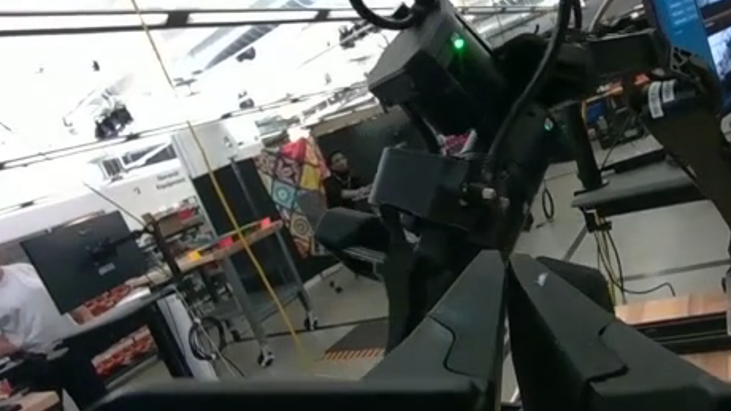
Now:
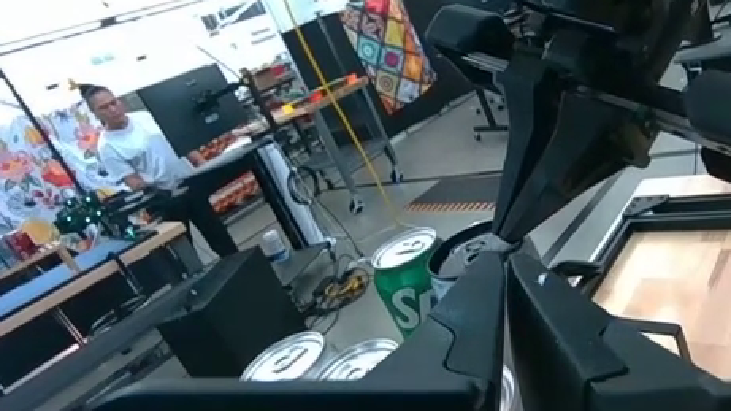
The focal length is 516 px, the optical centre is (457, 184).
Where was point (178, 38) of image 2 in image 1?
[74, 184]
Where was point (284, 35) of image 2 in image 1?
[195, 180]
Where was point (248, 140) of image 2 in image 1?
[146, 291]
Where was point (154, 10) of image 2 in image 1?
[51, 155]
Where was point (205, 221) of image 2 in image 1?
[83, 387]
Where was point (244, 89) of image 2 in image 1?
[147, 236]
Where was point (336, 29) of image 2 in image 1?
[251, 174]
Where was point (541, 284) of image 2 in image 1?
on the gripper
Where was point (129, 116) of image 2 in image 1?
[4, 269]
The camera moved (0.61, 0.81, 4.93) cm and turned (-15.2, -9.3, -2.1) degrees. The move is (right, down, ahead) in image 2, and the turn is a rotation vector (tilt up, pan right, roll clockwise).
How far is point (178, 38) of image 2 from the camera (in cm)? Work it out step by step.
Same point in image 1: (74, 184)
Lens distortion: small
Without the rotation = (74, 184) rotated by (15.2, 9.3, 2.1) degrees = (183, 39)
Parallax in x = 183 - 178 = 5 px, too small to triangulate
Depth by eye ~ 425.6 cm
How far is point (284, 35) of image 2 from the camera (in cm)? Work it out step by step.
Same point in image 1: (195, 180)
Lens distortion: small
Without the rotation = (195, 180) rotated by (15.2, 9.3, 2.1) degrees = (288, 36)
Parallax in x = 288 - 284 = 4 px, too small to triangulate
Depth by eye ~ 458.8 cm
